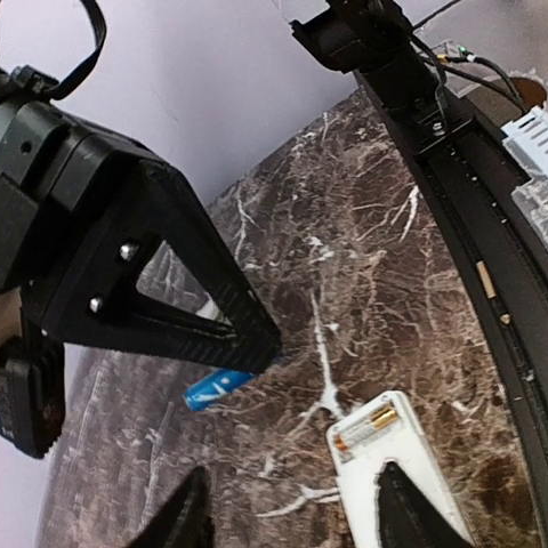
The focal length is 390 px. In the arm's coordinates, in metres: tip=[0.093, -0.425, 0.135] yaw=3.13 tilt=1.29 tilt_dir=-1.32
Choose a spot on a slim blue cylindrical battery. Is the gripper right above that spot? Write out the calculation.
Slim blue cylindrical battery: pixel (223, 381)
Spot straight below the gripper: (462, 511)
Gap right in the picture ~ -0.038 m
Gap up in the picture ~ 0.046 m
Picture right, in the arm's axes = (cos(yaw), sin(yaw)) = (cos(3.13), sin(3.13)) = (-1.000, 0.012)
Picture up, in the arm's axes = (-sin(yaw), cos(yaw)) = (-0.012, -1.000)
Move = gap right * picture right + gap up * picture up = -0.038 * (-1.000, 0.012) + 0.046 * (-0.012, -1.000) = (0.037, -0.046) m
New position = tip + move = (0.093, -0.425) + (0.037, -0.046) = (0.130, -0.471) m
Distance to move = sqrt(0.037**2 + (-0.046)**2) = 0.059 m
Lined up (within 0.02 m)? 0.059 >= 0.02, so no
